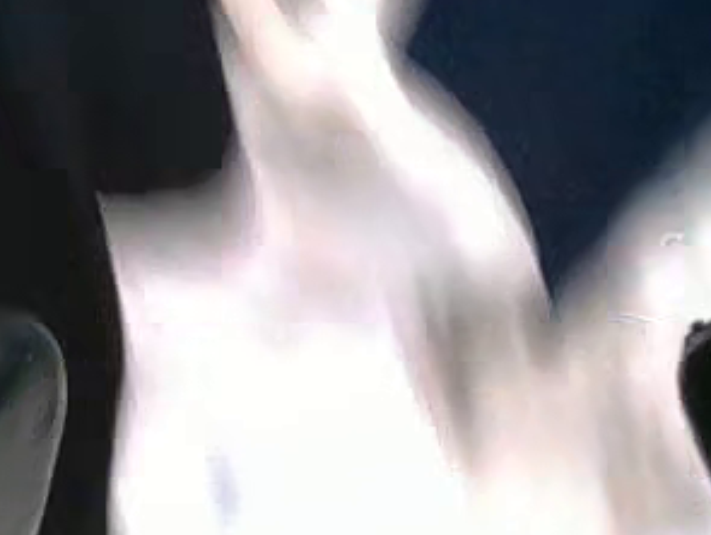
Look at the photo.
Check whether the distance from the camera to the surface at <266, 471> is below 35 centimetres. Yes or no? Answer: no
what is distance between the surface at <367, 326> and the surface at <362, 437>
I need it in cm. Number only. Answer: 11.6
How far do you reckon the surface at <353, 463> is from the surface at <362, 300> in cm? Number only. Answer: 17.1
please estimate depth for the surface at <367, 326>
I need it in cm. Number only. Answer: 95.8
